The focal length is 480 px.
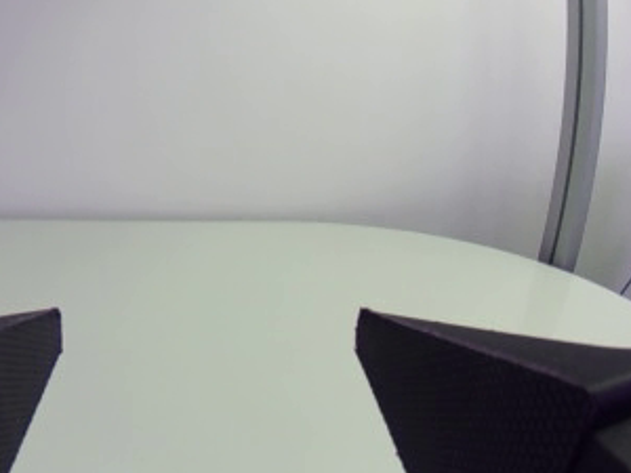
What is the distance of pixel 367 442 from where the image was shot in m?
0.337

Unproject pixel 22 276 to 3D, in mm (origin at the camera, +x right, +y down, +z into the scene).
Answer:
(-364, 57, 520)

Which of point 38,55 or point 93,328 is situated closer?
point 93,328

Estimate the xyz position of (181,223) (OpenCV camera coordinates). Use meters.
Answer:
(-0.214, -0.019, 0.749)

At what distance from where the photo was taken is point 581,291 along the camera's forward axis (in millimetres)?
598

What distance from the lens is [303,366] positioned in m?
0.424

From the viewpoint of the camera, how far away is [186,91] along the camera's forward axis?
0.713 m

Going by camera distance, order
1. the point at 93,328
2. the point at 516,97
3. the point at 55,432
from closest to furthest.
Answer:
1. the point at 55,432
2. the point at 93,328
3. the point at 516,97

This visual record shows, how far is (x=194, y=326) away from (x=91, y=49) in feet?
1.594

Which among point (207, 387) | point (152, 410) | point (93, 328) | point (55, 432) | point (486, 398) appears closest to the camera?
point (486, 398)

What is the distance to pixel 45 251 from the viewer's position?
595 millimetres

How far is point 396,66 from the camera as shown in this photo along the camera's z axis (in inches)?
30.39

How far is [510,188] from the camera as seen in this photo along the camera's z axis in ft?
2.969

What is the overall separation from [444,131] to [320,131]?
23.2 cm

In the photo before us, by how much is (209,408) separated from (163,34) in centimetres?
57.3

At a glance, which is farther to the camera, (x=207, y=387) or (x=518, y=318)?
(x=518, y=318)

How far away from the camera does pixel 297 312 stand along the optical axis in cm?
51.8

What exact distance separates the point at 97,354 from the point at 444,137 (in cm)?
67.8

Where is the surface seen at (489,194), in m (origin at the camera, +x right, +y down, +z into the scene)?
(0.344, -0.076, 0.898)

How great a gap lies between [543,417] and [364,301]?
496mm

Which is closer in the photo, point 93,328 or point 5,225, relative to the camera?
point 93,328

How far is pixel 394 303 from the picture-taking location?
1.804ft

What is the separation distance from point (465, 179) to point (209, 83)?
499mm
